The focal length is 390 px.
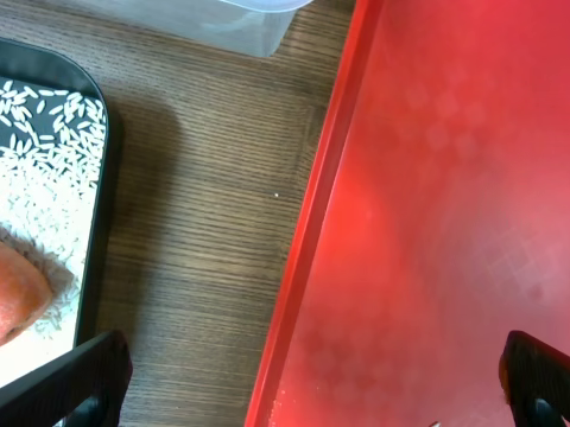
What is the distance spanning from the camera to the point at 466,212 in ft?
0.673

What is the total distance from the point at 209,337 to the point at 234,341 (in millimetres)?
13

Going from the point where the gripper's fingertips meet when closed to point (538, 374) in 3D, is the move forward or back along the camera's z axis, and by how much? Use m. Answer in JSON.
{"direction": "back", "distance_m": 0.019}

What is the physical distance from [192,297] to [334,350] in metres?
0.081

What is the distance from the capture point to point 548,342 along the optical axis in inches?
8.67

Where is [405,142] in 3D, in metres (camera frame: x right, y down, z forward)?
(0.063, -0.037, 0.198)

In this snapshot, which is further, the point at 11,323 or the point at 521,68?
the point at 521,68

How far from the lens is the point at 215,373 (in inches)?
8.26

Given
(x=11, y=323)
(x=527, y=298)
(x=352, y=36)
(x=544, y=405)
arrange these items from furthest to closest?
1. (x=527, y=298)
2. (x=352, y=36)
3. (x=11, y=323)
4. (x=544, y=405)

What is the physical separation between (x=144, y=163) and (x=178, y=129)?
0.076 ft

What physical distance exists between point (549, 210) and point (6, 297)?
26.8cm

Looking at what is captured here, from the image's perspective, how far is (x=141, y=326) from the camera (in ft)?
0.667

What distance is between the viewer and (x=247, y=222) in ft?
0.656

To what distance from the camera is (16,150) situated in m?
0.184

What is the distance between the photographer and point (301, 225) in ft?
0.644

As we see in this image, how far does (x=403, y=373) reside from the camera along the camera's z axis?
0.707 ft

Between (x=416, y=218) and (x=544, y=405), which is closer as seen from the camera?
(x=544, y=405)

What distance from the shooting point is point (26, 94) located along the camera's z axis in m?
0.181

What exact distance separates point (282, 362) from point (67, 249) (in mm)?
120

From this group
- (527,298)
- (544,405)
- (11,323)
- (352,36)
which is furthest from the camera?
(527,298)

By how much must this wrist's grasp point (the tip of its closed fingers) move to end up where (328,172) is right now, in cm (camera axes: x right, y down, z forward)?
(1.5, -5.5, 9.9)

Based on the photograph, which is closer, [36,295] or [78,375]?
[78,375]

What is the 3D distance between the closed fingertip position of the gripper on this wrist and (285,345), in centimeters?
11.8

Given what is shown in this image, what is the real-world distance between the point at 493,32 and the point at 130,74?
0.184 metres

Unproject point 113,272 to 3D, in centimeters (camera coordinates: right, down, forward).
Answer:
(-8.4, 2.9, 19.8)

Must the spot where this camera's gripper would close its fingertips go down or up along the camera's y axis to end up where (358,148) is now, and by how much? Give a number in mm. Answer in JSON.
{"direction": "up", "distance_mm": 67}

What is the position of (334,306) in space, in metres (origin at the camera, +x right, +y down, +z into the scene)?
(0.027, 0.050, 0.207)
